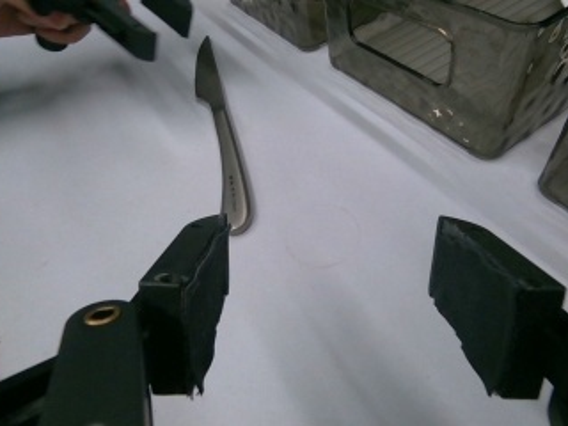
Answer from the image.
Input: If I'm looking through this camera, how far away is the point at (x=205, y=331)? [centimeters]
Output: The depth of the point at (x=205, y=331) is 7.9 centimeters.
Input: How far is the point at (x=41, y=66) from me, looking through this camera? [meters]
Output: From where the picture was taken, the point at (x=41, y=66) is about 0.385 meters away.
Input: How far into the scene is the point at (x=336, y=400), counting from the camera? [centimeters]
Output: The range from the camera to the point at (x=336, y=400) is 15.3 centimeters.
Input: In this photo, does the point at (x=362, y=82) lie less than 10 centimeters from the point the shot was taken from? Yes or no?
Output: no
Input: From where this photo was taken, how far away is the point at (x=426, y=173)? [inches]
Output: The point at (x=426, y=173) is at a depth of 8.2 inches.
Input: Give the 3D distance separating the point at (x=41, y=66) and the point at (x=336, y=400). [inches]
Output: A straight line from the point at (x=41, y=66) to the point at (x=336, y=400) would be 16.3 inches long.
